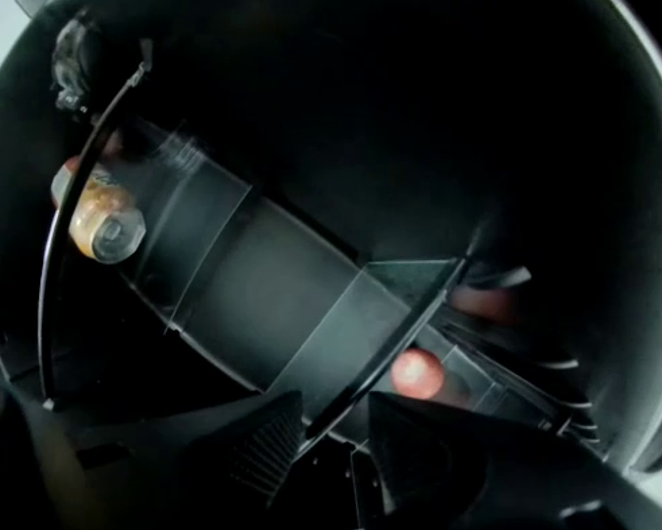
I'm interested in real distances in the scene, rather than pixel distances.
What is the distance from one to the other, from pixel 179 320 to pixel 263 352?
6.14 inches

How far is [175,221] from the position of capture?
274 mm

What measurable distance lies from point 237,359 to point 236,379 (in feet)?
0.126

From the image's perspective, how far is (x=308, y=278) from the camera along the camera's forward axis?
11.94 inches

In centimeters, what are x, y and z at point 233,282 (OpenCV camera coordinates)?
(-15.1, 2.5, 29.7)

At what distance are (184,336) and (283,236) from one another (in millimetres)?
244

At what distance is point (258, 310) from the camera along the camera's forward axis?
0.981ft

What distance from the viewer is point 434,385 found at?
24.0 cm

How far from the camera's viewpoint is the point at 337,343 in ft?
0.972

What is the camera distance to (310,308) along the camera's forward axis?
0.995 ft

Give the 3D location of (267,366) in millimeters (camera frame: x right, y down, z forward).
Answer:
(-105, 164, 298)

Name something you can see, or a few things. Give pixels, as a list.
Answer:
- shelf [391,347]
- can [103,225]

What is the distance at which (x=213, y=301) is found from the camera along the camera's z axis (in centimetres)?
29.5

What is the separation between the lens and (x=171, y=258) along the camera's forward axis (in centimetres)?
27.5

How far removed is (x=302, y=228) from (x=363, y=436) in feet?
1.286
